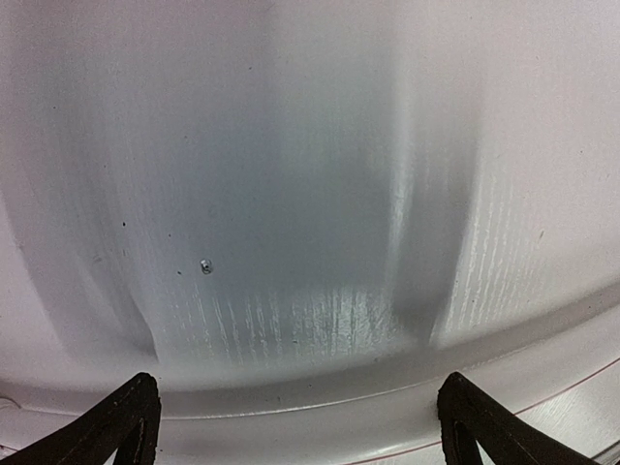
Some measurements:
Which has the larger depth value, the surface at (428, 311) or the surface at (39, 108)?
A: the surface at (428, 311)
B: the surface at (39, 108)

A

